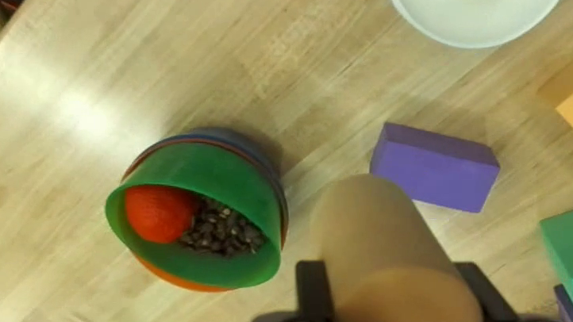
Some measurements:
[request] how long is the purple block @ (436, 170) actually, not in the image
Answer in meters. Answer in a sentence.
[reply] Physically, the purple block @ (436, 170) is about 0.081 m in length.
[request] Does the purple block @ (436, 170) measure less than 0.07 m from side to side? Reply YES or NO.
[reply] YES
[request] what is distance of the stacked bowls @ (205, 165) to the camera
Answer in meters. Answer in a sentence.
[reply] The stacked bowls @ (205, 165) sits 0.344 m from the camera.
